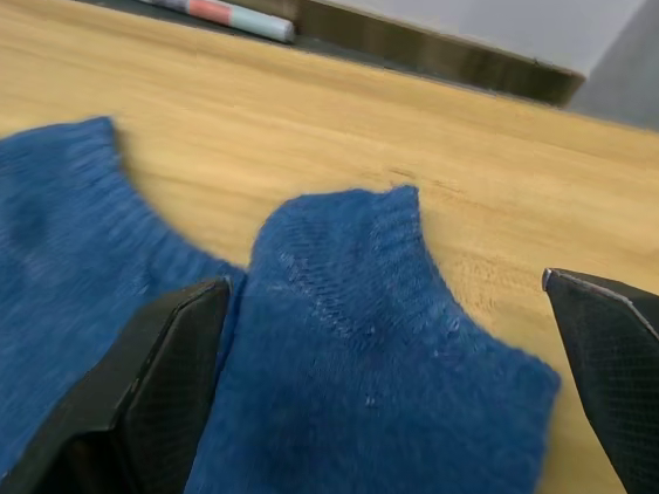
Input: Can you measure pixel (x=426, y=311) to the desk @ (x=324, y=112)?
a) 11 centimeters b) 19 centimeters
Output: a
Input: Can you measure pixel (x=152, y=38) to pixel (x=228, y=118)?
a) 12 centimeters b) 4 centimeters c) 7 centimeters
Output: c
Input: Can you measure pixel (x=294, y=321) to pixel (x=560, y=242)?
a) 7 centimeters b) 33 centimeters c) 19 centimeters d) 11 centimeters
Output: d
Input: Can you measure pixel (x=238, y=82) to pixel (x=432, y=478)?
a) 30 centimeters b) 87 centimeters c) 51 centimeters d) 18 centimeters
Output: d
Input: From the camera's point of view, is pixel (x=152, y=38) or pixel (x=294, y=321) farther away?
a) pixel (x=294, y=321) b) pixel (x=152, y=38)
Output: b
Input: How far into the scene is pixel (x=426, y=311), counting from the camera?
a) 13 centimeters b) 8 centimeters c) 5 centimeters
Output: a
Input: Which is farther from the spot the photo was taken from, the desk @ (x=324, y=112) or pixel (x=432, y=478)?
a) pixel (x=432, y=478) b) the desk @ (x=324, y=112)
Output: b
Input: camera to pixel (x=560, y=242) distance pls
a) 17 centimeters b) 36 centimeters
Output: a
